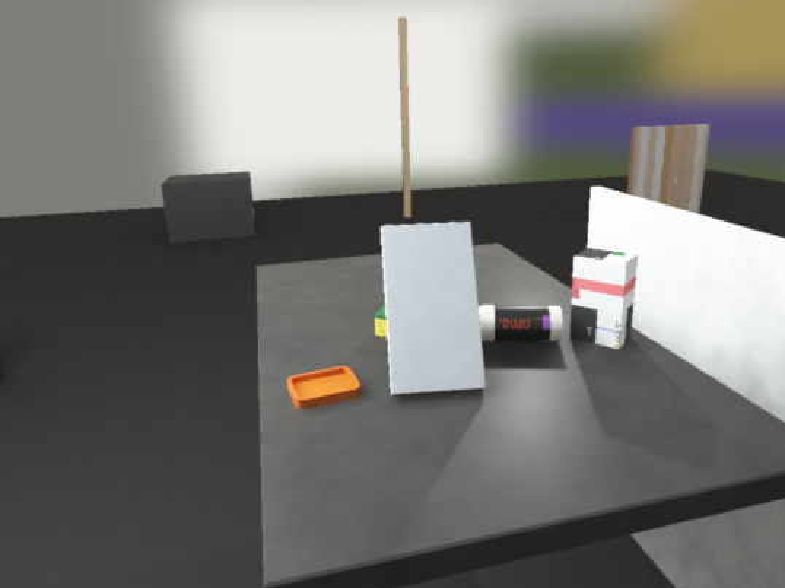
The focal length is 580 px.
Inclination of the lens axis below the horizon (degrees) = 20
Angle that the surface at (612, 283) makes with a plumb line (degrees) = 0
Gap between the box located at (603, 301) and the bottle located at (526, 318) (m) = 0.015
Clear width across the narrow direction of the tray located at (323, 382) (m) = 0.052
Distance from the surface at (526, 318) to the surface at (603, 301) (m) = 0.099
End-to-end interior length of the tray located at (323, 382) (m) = 0.065
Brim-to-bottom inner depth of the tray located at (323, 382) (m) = 0.008
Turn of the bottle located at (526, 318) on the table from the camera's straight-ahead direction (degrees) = 84
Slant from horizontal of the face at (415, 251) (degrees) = 61
